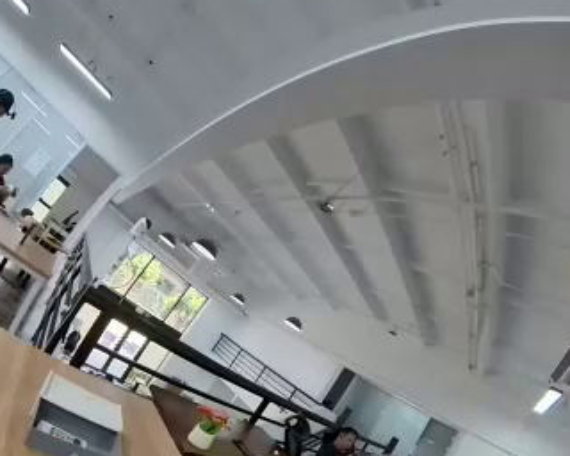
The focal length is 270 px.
**I want to know how far the grey box located at 73,424 is from the camera.**
about 1.6 ft

**Is the point at 136,447 nearer to the point the photo was taken from than the point at 439,407?**
yes

**Between the point at 321,219 and the point at 529,166, what's closest to the camera?**
the point at 529,166

**Compute the depth of the point at 337,410 in camera coordinates.**
about 17.4 ft

**Give me the range from the camera to the point at 355,287.**
about 17.9 ft

**Need depth of the point at 378,326 from the camera.**
about 19.1 ft

